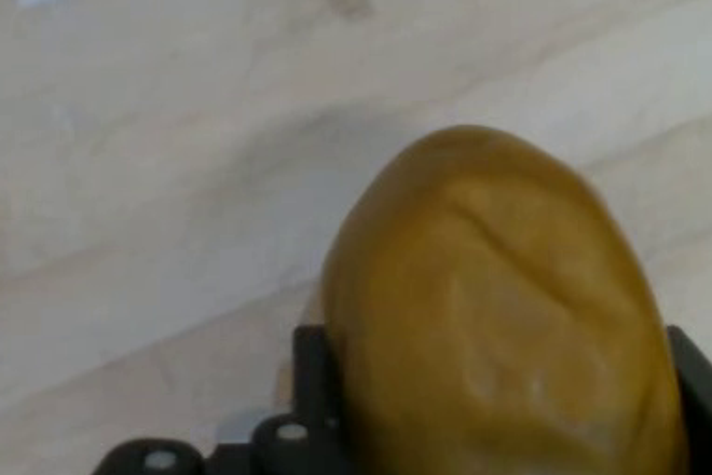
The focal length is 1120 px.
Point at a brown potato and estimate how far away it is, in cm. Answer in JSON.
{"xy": [492, 319], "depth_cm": 15.4}
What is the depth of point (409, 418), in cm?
15.1
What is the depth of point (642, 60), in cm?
24.4
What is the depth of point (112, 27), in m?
0.255
